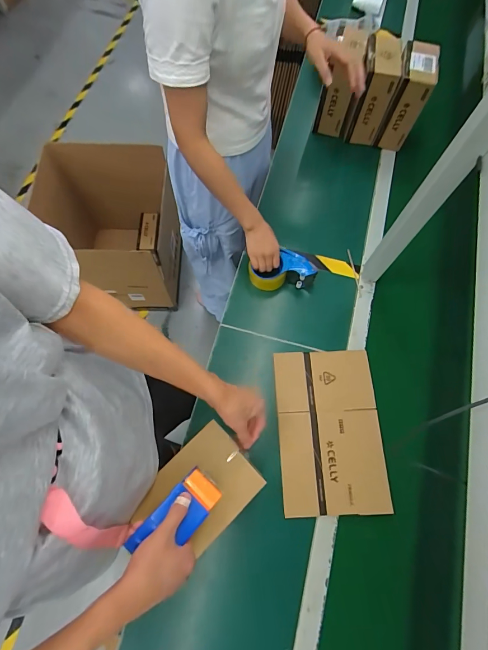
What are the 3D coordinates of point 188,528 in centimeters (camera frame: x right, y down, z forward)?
(-7.4, 27.5, 46.1)

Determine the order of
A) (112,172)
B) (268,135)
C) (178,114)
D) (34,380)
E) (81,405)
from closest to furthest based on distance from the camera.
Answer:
(34,380) → (81,405) → (178,114) → (268,135) → (112,172)

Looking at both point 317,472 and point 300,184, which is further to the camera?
point 300,184

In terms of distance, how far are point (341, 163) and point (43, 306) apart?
103.4cm

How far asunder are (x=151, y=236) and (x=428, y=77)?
4.031 feet

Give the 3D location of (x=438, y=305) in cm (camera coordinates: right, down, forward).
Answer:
(49.4, -4.9, 86.9)

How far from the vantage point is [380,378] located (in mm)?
1009

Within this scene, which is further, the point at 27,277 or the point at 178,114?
the point at 178,114

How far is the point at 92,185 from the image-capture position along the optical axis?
61.44 inches

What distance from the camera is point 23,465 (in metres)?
0.32

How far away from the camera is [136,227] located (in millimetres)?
1833

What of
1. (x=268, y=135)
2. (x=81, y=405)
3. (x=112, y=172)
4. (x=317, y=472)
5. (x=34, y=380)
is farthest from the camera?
(x=112, y=172)

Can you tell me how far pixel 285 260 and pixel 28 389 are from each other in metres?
0.65

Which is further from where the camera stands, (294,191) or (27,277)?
(294,191)

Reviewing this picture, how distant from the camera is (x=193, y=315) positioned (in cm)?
168.1

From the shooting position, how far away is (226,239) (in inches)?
40.44

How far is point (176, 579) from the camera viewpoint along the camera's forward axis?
43.2 centimetres

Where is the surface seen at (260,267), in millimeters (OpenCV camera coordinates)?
(40, -139, 821)

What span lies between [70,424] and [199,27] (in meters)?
0.58

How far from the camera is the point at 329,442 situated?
0.73m

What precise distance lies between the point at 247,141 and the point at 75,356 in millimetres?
625

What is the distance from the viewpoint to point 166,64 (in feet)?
1.72

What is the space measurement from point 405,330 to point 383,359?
0.361 ft
